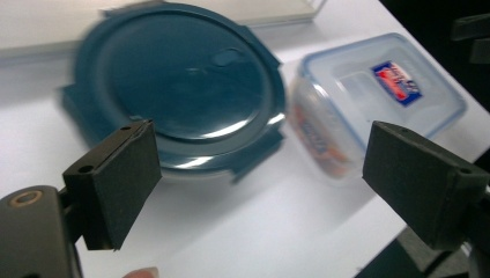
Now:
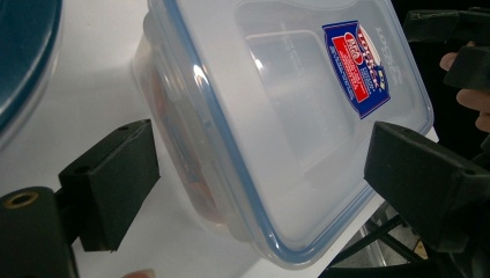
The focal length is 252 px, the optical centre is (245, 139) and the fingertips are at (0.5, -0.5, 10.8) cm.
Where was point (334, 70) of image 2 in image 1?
[381, 87]
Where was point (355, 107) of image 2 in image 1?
[399, 102]
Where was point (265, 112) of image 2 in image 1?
[356, 113]
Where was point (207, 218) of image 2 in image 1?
[333, 176]
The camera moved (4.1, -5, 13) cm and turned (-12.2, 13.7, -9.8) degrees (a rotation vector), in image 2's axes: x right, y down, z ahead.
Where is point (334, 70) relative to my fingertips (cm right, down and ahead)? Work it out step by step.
Same point in image 1: (381, 87)
Lens distortion: small
Corrected for the turn = (381, 87) rotated by (12.2, -13.7, 9.8) degrees = (327, 55)
Shift in y = 55 − 70 = -15 px
Pixels from centre = 55 − 139 = -84 px
Depth = (focal length × move down − pixels from centre × move ahead) ÷ shift = (252 × (-5) − (-84) × 13) ÷ (-15) = (-1260 − (-1092)) ÷ (-15) = -168 ÷ (-15) = 11.2 cm
Right of the camera = (x − centre x) × depth ÷ focal length = (334 − 245) × 11.2 ÷ 252 = 4.0 cm
Down from the camera = (y − centre y) × depth ÷ focal length = (70 − 139) × 11.2 ÷ 252 = -3.1 cm
Offset = (right, down, depth) − fingertips = (4.0, -3.1, 11.2) − (0.5, -0.5, 10.8) = (3.5, -2.6, 0.4) cm
Would closing now pinch that exact spot? no
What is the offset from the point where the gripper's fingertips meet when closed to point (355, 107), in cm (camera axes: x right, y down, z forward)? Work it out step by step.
Same point in image 1: (399, 102)
Lens distortion: small
Corrected for the turn = (399, 102) rotated by (12.2, -13.7, 9.8) degrees = (338, 73)
Shift in y = 73 − 107 = -34 px
Pixels from centre = 73 − 139 = -66 px
Depth = (focal length × move down − pixels from centre × move ahead) ÷ shift = (252 × (-5) − (-66) × 13) ÷ (-34) = (-1260 − (-858)) ÷ (-34) = -402 ÷ (-34) = 11.8 cm
Right of the camera = (x − centre x) × depth ÷ focal length = (355 − 245) × 11.8 ÷ 252 = 5.2 cm
Down from the camera = (y − centre y) × depth ÷ focal length = (107 − 139) × 11.8 ÷ 252 = -1.5 cm
Offset = (right, down, depth) − fingertips = (5.2, -1.5, 11.8) − (0.5, -0.5, 10.8) = (4.7, -1.0, 1.0) cm
Would closing now pinch that exact spot? maybe
